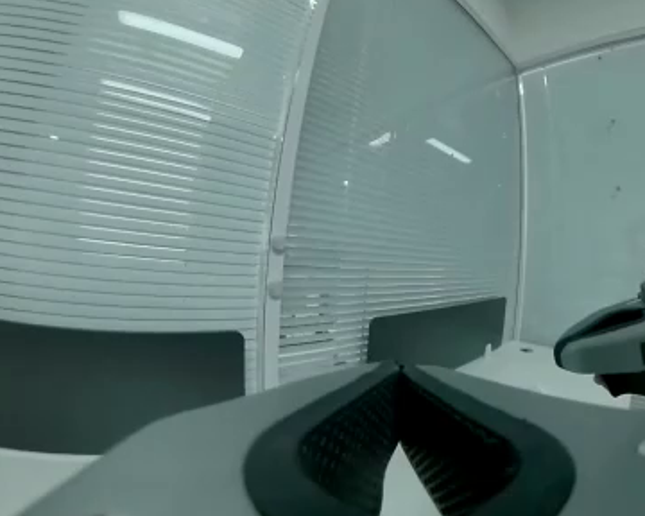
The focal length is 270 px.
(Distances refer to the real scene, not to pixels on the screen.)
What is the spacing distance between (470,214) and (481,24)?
3.436 ft

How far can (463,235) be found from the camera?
91.8 cm

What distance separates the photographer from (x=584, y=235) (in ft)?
2.88

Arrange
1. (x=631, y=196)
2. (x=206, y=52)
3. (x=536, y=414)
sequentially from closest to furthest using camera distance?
(x=536, y=414) < (x=206, y=52) < (x=631, y=196)

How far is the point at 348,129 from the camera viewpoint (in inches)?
26.49

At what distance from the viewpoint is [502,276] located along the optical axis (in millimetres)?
1082

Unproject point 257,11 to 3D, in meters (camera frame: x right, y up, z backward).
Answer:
(-0.192, 0.570, -0.514)

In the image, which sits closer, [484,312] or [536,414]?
[536,414]

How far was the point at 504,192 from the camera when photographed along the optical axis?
3.498 ft

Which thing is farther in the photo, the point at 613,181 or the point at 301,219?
the point at 613,181

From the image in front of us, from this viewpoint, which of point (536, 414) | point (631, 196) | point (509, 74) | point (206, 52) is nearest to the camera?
point (536, 414)

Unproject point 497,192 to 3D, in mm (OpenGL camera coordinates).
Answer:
(782, 296, -1032)

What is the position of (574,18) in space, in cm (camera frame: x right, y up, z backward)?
(133.7, 139.1, -75.4)

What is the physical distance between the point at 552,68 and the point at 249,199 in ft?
5.67

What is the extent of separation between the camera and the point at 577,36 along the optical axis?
0.77 meters

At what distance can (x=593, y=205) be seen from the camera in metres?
0.84

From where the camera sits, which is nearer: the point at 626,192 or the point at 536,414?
the point at 536,414

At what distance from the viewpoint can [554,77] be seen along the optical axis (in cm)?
94.4

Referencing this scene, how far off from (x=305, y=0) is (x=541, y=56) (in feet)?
4.70

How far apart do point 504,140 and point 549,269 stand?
2.317 feet

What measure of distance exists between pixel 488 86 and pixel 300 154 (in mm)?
1070

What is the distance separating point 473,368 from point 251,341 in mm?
791

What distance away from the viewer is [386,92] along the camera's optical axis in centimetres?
71.5
